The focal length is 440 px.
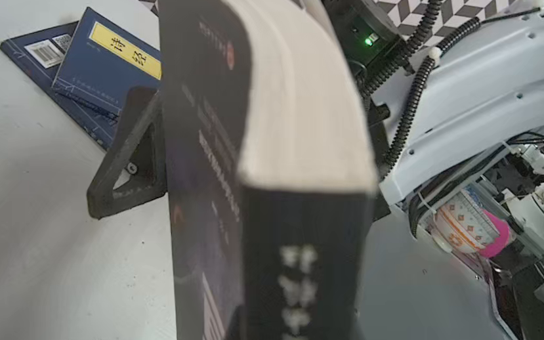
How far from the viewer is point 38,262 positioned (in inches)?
13.70

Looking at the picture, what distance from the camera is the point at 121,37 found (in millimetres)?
551

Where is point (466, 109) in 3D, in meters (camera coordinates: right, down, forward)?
(0.159, -0.049, 0.374)

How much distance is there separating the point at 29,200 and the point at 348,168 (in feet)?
1.260

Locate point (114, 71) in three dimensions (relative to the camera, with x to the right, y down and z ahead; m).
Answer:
(-0.187, -0.109, 0.501)

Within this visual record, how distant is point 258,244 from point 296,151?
1.2cm

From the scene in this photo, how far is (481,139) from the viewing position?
39.2cm

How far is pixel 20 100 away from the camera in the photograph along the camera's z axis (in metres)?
0.423

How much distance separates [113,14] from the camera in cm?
65.0

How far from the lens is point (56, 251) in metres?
0.365

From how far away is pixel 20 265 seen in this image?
1.105 feet

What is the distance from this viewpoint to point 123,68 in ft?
1.682

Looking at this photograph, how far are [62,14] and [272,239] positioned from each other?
604mm

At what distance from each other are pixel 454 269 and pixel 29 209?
0.801 m

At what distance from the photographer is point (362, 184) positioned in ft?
0.183

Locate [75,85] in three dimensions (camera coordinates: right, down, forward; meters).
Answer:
(-0.209, -0.085, 0.447)

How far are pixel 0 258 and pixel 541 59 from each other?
436mm
